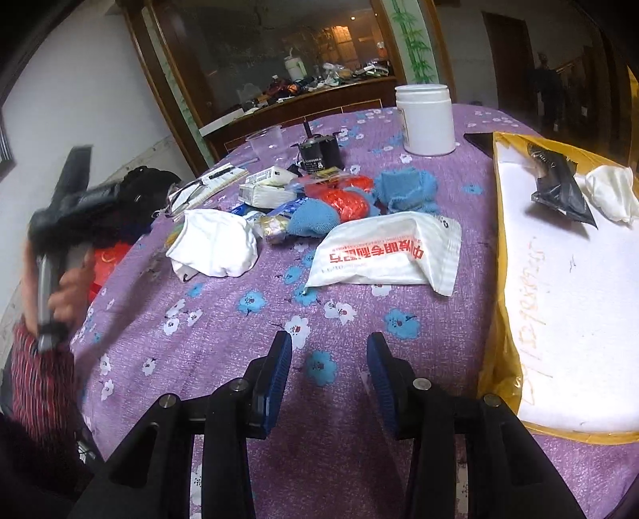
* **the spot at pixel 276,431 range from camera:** 12 centimeters
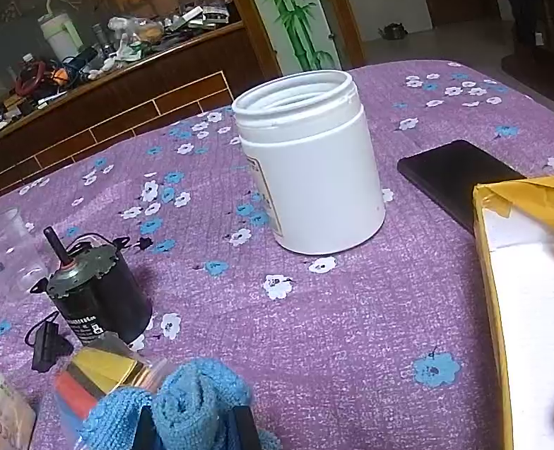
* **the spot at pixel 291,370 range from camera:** 22 centimeters
